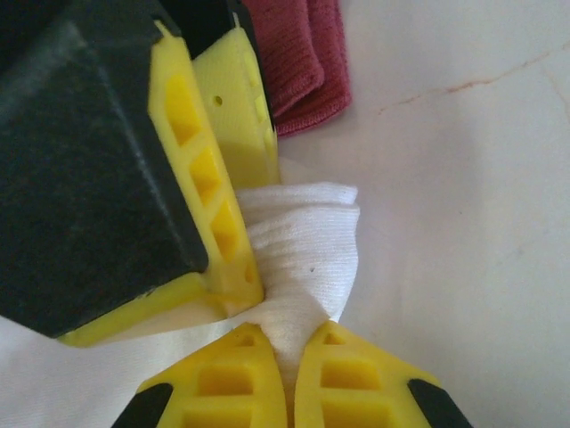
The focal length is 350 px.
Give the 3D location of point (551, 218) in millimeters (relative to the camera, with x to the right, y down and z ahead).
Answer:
(75, 2, 97)

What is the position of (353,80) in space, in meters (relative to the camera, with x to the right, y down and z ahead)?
(0.025, -0.049, 0.130)

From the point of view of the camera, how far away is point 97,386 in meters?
0.128

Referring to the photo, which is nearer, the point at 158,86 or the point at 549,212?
the point at 158,86

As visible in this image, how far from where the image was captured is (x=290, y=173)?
0.127 meters

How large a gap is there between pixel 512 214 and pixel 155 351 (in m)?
0.124

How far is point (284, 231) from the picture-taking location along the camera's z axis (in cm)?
9.0

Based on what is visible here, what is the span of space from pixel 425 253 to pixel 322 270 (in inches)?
1.41

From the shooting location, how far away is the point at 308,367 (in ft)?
0.224

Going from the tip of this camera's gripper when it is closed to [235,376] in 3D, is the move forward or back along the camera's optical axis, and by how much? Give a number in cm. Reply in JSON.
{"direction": "back", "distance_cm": 2.1}

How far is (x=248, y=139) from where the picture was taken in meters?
0.101

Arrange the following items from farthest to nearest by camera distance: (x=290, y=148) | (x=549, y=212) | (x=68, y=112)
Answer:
(x=290, y=148), (x=549, y=212), (x=68, y=112)

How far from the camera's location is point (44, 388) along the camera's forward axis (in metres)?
0.135

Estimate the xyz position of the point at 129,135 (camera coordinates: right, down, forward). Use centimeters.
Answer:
(-1.9, -0.9, 4.2)

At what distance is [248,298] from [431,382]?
39mm

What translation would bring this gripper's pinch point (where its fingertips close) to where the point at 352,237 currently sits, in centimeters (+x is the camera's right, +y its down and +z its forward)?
(1.7, -2.8, 0.4)

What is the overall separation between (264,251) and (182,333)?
2.17 inches

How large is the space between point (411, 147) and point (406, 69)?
31 millimetres

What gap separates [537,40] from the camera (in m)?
0.112

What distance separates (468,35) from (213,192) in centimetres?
11.1

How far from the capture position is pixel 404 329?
10.1 cm

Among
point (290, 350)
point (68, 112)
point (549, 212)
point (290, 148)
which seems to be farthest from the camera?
point (290, 148)

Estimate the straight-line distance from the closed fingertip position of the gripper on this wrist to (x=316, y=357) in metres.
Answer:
0.022

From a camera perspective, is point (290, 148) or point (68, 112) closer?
point (68, 112)

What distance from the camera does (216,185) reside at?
66mm

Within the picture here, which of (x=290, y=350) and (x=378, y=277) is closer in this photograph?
(x=290, y=350)

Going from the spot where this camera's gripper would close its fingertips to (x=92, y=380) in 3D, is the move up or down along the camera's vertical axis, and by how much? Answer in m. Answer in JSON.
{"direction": "down", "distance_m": 0.027}
